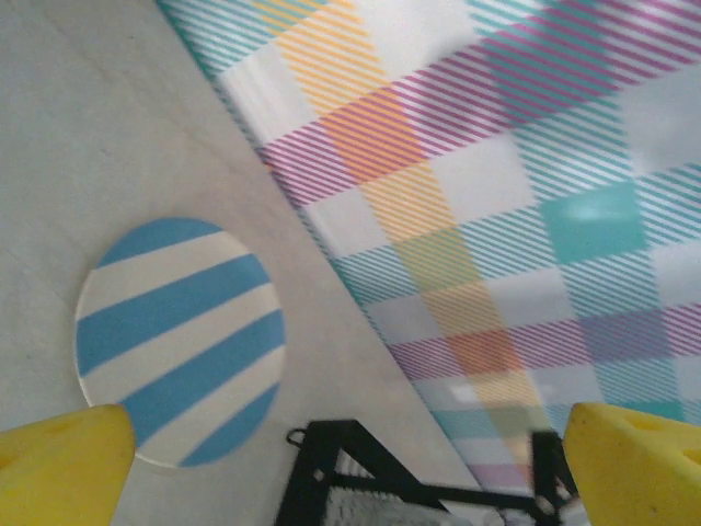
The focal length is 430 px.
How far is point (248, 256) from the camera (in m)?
0.425
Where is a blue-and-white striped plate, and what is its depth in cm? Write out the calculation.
Location: (181, 328)
Edges: (103, 256), (260, 423)
Size in pixels = sqrt((260 - 103)**2 + (423 - 256)**2) = 229 px
True size ~ 19.8 cm
Depth = focal length * true size / size in pixels = 430 * 19.8 / 229 = 37.2 cm
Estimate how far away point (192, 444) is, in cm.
33.8
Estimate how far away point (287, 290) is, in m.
0.478
